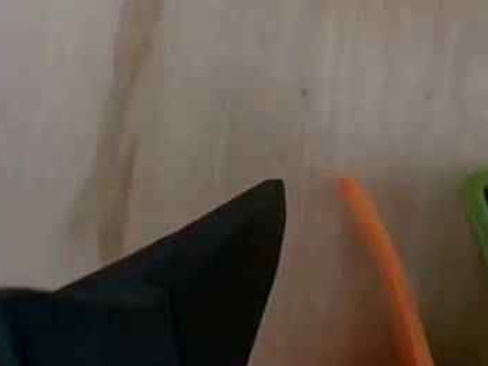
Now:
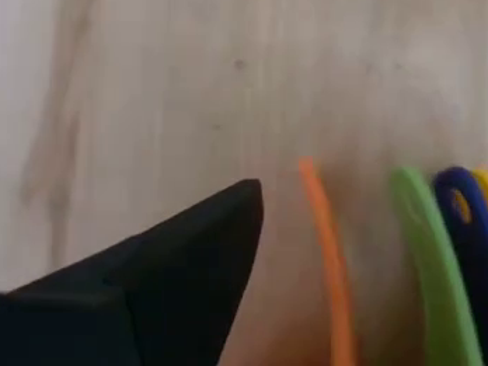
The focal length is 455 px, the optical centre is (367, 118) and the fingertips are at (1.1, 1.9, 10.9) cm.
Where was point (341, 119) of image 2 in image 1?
[403, 146]
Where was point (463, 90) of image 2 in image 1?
out of view
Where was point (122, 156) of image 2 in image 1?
[181, 188]
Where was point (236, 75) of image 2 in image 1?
[301, 103]
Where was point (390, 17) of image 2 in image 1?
[449, 50]
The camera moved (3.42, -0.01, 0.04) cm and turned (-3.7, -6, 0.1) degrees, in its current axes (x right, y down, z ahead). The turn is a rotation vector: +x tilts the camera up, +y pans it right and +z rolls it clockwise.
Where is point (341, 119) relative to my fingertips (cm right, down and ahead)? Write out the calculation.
Match in image 1: (403, 146)
Lens distortion: small
Without the rotation = (403, 146) rotated by (3.7, 6, -0.1) degrees = (451, 117)
Parallax in x = 451 − 341 = 110 px
Pixels from centre = 451 − 367 = 84 px
Depth = (focal length × move right − pixels from centre × move ahead) / parallax = (455 × 3.42 − 84 × 0.04) / 110 = (1556.1 − 3.36) / 110 = 1552.74 / 110 = 14.1 cm
Right of the camera = (x − centre x) × depth / focal length = (341 − 367) × 14.1 / 455 = -0.8 cm
Down from the camera = (y − centre y) × depth / focal length = (119 − 118) × 14.1 / 455 = 0.0 cm
Offset = (right, down, depth) − fingertips = (-0.8, 0.0, 14.1) − (1.1, 1.9, 10.9) = (-1.9, -1.9, 3.2) cm
Would closing now pinch that exact spot? no
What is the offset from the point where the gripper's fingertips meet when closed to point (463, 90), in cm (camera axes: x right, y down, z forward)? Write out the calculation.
Match in image 1: out of view, so can't triangulate
Depth by eye ≈ 14.4 cm
Right of the camera = (x − centre x) × depth / focal length = (463 − 367) × 14.4 / 455 = 3.0 cm
Down from the camera = (y − centre y) × depth / focal length = (90 − 118) × 14.4 / 455 = -0.9 cm
Offset = (right, down, depth) − fingertips = (3.0, -0.9, 14.4) − (1.1, 1.9, 10.9) = (1.9, -2.8, 3.5) cm
Would closing now pinch that exact spot? no
